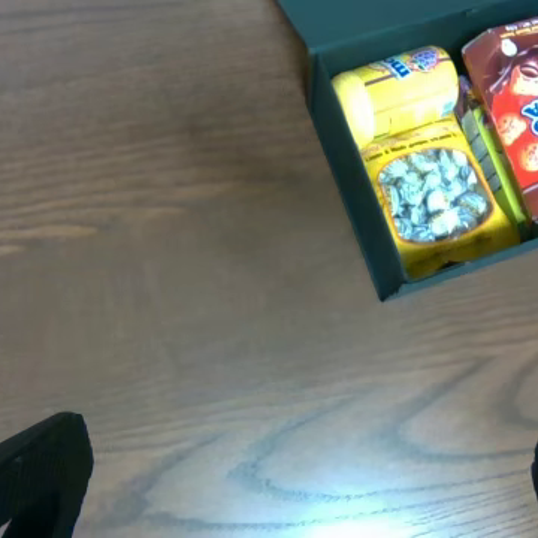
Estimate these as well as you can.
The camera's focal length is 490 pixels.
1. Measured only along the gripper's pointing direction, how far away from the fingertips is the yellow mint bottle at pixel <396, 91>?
About 12.0 in along the axis.
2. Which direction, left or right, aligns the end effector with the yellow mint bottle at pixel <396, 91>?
Right!
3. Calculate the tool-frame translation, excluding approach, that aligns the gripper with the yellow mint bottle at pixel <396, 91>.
Go 2.5 in right and 1.3 in up.
